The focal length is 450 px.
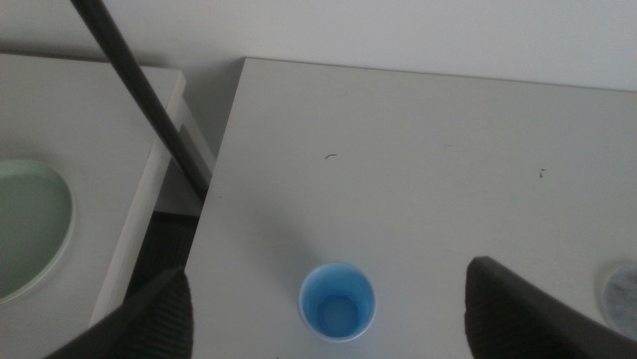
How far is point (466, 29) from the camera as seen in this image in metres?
0.559

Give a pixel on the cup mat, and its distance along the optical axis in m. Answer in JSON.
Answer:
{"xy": [623, 289], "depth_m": 0.475}

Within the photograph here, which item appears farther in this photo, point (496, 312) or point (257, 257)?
point (257, 257)

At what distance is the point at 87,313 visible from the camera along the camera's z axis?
1.547ft

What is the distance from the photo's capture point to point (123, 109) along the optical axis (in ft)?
2.042

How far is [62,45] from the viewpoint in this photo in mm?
696

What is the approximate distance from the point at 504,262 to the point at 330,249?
0.192 m

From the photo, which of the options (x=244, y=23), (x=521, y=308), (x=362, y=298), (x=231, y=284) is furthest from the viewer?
(x=244, y=23)

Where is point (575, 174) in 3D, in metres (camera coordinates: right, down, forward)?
(0.312, -0.007, 0.550)

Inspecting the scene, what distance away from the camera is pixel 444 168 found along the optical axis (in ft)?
1.844

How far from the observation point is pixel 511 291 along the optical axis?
0.095 meters

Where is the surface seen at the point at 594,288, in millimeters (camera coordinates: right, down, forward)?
(294, 116, 482)

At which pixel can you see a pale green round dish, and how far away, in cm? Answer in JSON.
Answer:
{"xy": [28, 227], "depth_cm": 53.1}

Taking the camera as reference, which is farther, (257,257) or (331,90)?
(331,90)

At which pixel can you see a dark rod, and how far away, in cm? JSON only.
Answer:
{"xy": [139, 90], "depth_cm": 42.5}

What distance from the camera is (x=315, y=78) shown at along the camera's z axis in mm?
646

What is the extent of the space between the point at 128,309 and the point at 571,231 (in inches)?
21.00

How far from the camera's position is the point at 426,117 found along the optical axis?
60.2 cm

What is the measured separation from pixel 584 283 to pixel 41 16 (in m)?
0.782

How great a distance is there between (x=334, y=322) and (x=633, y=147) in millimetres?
431
